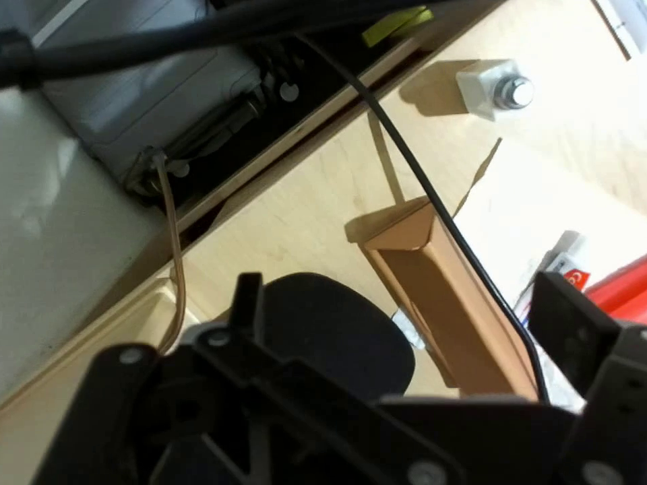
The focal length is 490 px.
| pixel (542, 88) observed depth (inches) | 13.6 |
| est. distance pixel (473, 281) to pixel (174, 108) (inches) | 27.6 |
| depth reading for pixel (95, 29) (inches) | 32.3 |
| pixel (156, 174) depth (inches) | 37.1 |
